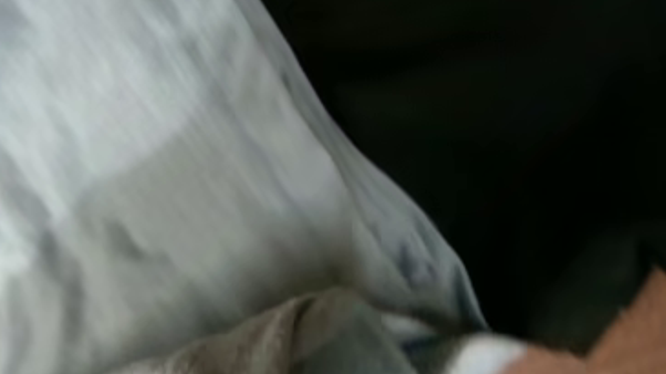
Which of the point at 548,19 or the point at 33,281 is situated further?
the point at 33,281

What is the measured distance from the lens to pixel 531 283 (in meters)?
0.16

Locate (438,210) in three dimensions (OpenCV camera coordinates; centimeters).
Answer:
(2.7, 0.6, 16.5)

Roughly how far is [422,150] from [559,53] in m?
0.04

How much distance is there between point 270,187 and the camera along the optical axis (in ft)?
0.59

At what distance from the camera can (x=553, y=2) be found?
0.14 meters

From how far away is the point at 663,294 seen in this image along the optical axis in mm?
158

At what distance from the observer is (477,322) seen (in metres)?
0.17

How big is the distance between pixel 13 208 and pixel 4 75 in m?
0.05

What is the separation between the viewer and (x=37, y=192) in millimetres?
212

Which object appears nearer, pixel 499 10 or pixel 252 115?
pixel 499 10

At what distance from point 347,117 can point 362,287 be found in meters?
0.05

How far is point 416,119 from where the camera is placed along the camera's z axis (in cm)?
15.9

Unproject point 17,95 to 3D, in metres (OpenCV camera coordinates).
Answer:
(-0.116, -0.034, 0.203)

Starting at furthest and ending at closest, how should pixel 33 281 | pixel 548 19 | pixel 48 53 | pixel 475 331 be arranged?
pixel 33 281, pixel 48 53, pixel 475 331, pixel 548 19

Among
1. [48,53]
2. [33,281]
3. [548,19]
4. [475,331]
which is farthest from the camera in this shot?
[33,281]

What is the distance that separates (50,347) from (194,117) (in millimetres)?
126

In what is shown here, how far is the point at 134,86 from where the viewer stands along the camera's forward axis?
187 millimetres

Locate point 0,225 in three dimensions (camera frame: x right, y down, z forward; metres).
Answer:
(-0.136, 0.016, 0.223)

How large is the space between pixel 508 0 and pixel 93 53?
0.417ft

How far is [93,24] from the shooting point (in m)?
0.19

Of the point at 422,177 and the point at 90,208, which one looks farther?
the point at 90,208
